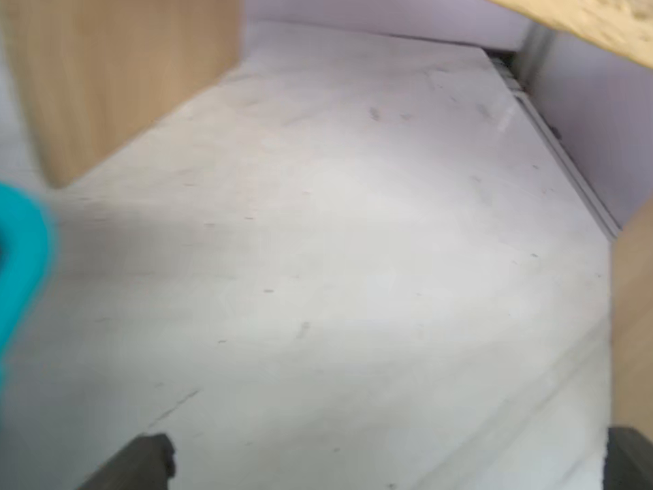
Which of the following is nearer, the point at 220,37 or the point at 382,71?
the point at 220,37

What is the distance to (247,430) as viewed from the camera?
9.69 inches

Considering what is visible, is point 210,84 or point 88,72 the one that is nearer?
point 88,72

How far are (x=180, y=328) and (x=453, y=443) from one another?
16.2 centimetres

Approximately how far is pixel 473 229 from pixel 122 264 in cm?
24.9

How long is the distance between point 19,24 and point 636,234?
0.401 metres

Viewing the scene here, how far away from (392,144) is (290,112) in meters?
0.096

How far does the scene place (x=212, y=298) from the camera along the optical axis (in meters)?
0.288

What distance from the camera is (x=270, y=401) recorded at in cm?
25.6

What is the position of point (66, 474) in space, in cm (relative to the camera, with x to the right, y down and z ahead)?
(-11.0, 9.1, 22.4)

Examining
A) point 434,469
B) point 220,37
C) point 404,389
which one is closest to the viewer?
point 434,469

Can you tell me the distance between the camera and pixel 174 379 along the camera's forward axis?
0.842 ft

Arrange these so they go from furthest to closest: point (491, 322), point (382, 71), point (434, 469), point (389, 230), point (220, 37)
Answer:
point (382, 71) → point (220, 37) → point (389, 230) → point (491, 322) → point (434, 469)

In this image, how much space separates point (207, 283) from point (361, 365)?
0.104 m

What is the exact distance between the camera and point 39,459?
227 millimetres

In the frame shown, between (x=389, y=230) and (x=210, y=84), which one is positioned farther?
(x=210, y=84)

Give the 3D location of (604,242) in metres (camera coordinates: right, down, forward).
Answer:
(0.242, -0.002, 0.374)

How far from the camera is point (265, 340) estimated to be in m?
0.277

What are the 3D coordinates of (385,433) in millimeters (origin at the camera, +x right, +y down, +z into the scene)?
(33, 93, 254)

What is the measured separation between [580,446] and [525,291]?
0.101 meters

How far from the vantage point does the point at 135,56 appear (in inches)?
12.44

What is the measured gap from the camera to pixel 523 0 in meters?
0.118

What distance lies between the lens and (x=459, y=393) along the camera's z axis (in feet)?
0.894
